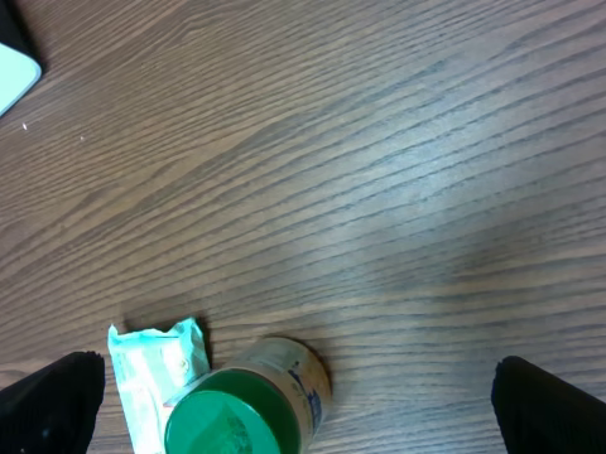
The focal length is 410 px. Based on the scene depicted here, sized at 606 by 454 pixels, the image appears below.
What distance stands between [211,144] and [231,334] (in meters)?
0.13

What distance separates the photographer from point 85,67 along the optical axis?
31.4 centimetres

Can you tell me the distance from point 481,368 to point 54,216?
1.099 ft

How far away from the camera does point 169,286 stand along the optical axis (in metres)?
0.30

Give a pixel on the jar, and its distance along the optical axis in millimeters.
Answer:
(246, 410), 189 millimeters

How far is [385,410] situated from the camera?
0.25 m

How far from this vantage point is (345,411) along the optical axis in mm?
261

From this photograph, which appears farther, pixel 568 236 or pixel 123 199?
pixel 123 199

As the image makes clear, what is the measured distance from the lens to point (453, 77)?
8.96 inches

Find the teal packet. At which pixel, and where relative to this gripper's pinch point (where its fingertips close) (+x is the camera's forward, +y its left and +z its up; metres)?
(158, 366), offset (0.179, 0.096, -0.059)

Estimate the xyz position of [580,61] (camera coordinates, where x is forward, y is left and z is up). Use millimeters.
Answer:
(207, -141, 85)

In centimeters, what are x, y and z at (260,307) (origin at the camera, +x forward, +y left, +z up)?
(27.6, 2.9, -5.4)

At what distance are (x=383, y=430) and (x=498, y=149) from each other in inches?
7.10

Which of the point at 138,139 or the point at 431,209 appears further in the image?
the point at 138,139

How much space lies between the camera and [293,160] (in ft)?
0.86

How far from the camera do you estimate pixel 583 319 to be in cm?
21.4

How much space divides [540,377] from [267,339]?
0.21 m

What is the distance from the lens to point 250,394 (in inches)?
7.63
